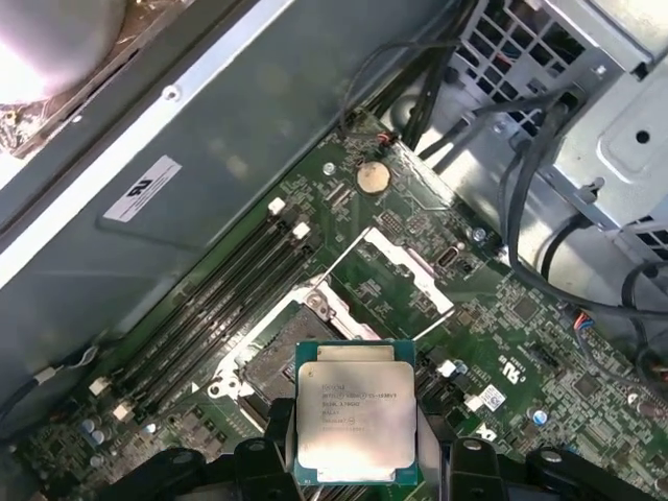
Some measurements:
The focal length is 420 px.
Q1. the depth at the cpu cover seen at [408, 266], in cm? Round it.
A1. ~25 centimeters

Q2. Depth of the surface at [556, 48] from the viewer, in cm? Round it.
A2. ~20 centimeters

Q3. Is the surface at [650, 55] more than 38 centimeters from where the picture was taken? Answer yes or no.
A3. no

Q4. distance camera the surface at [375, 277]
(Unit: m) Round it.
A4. ~0.25 meters

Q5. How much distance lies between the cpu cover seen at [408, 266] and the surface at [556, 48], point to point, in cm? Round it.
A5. ~14 centimeters

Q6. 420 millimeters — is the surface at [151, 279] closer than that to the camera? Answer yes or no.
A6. yes

